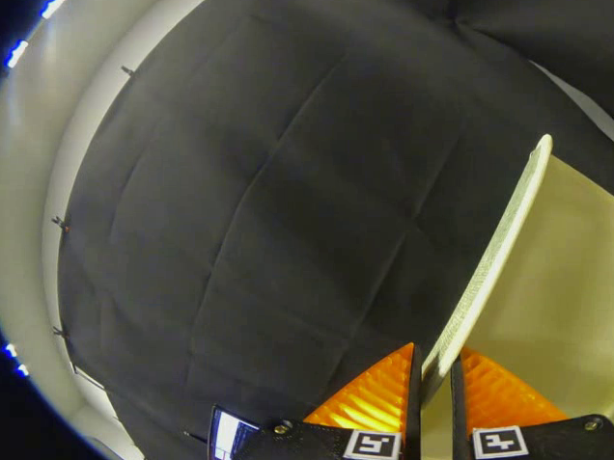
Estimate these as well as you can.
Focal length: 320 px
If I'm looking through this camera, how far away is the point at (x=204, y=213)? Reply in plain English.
About 31.1 in from the camera.
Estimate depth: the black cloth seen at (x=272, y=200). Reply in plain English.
Roughly 29.4 in from the viewpoint.
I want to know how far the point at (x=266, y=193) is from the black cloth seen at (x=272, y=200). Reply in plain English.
The distance is about 0.9 in.
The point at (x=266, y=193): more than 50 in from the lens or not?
No.
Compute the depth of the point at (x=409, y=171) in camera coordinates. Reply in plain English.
I'd say 26.6 in.
